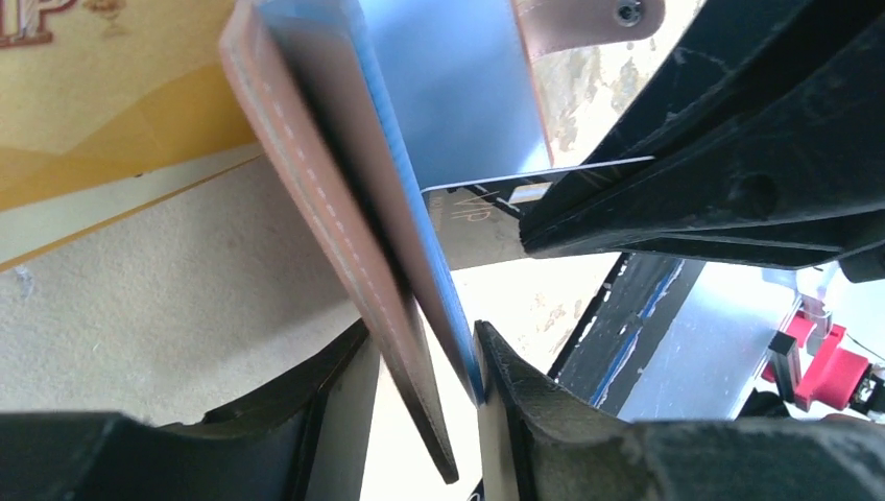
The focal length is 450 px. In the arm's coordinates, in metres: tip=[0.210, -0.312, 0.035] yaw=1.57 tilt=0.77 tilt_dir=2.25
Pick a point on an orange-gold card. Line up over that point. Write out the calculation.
Orange-gold card: pixel (94, 104)
Where the gripper would land: (383, 297)
Gap right in the image ≈ -0.072 m
Gap up in the image ≈ 0.073 m
Image right, in the arm's axes = (cos(yaw), sin(yaw)) = (cos(1.57), sin(1.57)) = (0.001, 1.000)
Image up, in the arm's axes = (-sin(yaw), cos(yaw)) = (-1.000, 0.001)
Move = gap right · image right + gap up · image up = -0.072 · (0.001, 1.000) + 0.073 · (-1.000, 0.001) = (-0.073, -0.072) m
Target = tip + move = (0.210, -0.312) + (-0.073, -0.072) = (0.137, -0.384) m
Length of the move = √((-0.073)² + (-0.072)²) = 0.103 m
Lined up already (within 0.02 m)? 0.103 ≥ 0.02, so no
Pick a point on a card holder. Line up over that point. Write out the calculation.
Card holder: pixel (303, 177)
Where the gripper would land: (383, 297)
Gap right in the image ≈ -0.054 m
Gap up in the image ≈ 0.067 m
Image right, in the arm's axes = (cos(yaw), sin(yaw)) = (cos(1.57), sin(1.57)) = (0.001, 1.000)
Image up, in the arm's axes = (-sin(yaw), cos(yaw)) = (-1.000, 0.001)
Move = gap right · image right + gap up · image up = -0.054 · (0.001, 1.000) + 0.067 · (-1.000, 0.001) = (-0.067, -0.054) m
Target = tip + move = (0.210, -0.312) + (-0.067, -0.054) = (0.143, -0.366) m
Length of the move = √((-0.067)² + (-0.054)²) = 0.086 m
Lined up already (within 0.02 m)? 0.086 ≥ 0.02, so no
